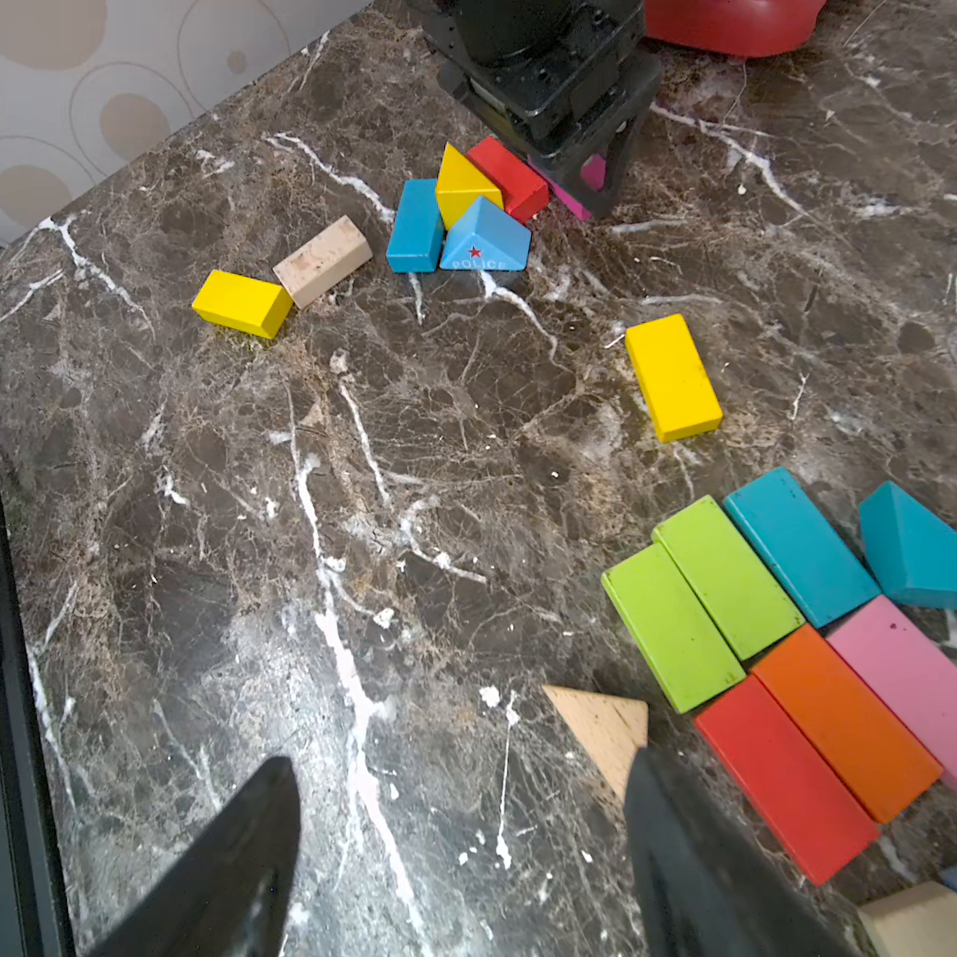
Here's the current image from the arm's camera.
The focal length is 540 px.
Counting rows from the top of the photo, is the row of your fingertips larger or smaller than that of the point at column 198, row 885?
Smaller
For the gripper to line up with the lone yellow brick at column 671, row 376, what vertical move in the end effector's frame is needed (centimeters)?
Up 0.9 cm
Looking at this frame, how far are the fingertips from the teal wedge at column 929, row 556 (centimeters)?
20.5 cm
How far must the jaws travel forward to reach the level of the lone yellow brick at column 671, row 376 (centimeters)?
19.7 cm
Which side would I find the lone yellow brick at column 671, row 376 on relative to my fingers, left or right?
Right
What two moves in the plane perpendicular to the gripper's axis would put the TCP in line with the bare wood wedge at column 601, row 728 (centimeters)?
Right 5.1 cm, down 8.4 cm
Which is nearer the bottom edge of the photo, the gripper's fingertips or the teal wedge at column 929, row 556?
The gripper's fingertips
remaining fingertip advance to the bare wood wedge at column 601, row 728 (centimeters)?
8.1 cm
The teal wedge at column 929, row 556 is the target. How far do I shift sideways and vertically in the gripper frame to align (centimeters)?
Right 17.3 cm, down 2.8 cm
